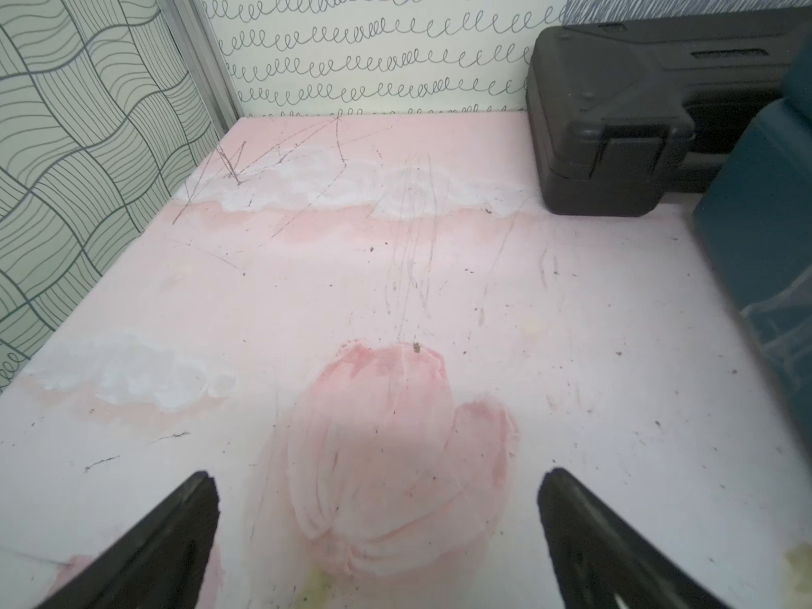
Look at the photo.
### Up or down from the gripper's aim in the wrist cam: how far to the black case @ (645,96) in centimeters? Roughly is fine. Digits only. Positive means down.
-10

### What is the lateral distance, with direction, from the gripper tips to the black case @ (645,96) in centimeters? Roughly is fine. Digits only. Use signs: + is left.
-16

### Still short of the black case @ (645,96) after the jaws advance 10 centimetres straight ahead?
yep

